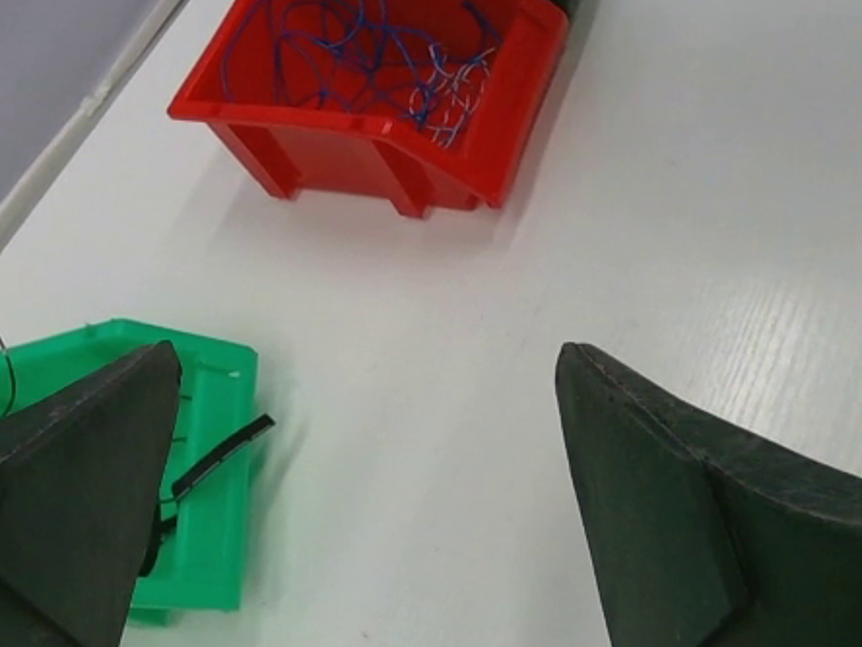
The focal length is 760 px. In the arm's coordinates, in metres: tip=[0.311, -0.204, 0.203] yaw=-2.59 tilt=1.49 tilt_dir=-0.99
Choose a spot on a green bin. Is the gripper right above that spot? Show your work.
Green bin: pixel (61, 364)
Where the gripper would land: (577, 566)
Error right in the image ≈ -0.217 m
Error up in the image ≈ 0.097 m
Image right, in the arm's axes = (cos(yaw), sin(yaw)) = (cos(-2.59), sin(-2.59)) = (-0.852, -0.524)
Image up, in the arm's axes = (-sin(yaw), cos(yaw)) = (0.524, -0.852)
Move = error right · image right + error up · image up = -0.217 · (-0.852, -0.524) + 0.097 · (0.524, -0.852) = (0.236, 0.031) m
Target = tip + move = (0.311, -0.204) + (0.236, 0.031) = (0.547, -0.173) m
Distance to move = √(0.236² + 0.031²) = 0.238 m
Lined up (within 0.02 m)? 0.238 ≥ 0.02, so no
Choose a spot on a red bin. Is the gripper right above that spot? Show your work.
Red bin: pixel (391, 166)
Where the gripper would land: (577, 566)
Error right in the image ≈ -0.054 m
Error up in the image ≈ 0.181 m
Image right, in the arm's axes = (cos(yaw), sin(yaw)) = (cos(-2.59), sin(-2.59)) = (-0.852, -0.524)
Image up, in the arm's axes = (-sin(yaw), cos(yaw)) = (0.524, -0.852)
Move = error right · image right + error up · image up = -0.054 · (-0.852, -0.524) + 0.181 · (0.524, -0.852) = (0.141, -0.126) m
Target = tip + move = (0.311, -0.204) + (0.141, -0.126) = (0.452, -0.330) m
Distance to move = √(0.141² + (-0.126)²) = 0.189 m
Lined up (within 0.02 m)? 0.189 ≥ 0.02, so no
